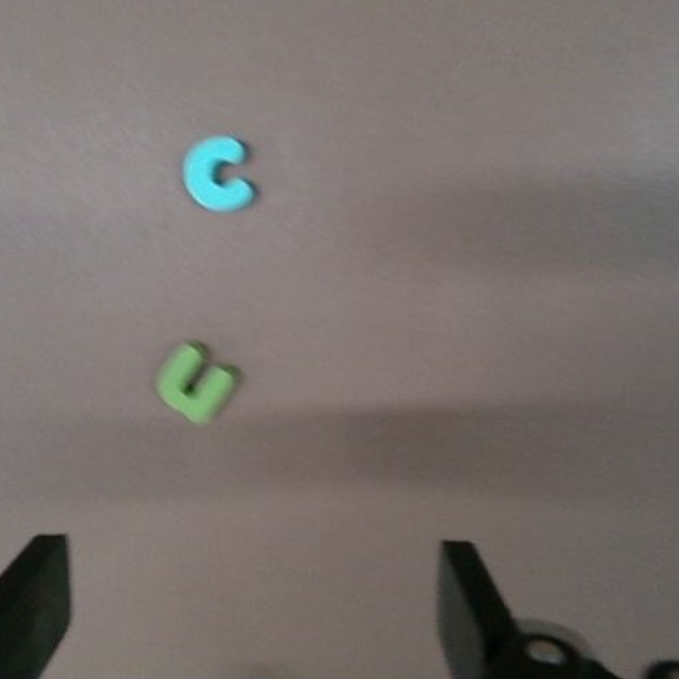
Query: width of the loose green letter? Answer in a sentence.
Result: From the image, the width of the loose green letter is estimated at 3 cm.
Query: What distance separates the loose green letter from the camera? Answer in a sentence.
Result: The z-distance from the camera to the loose green letter is 26 cm.
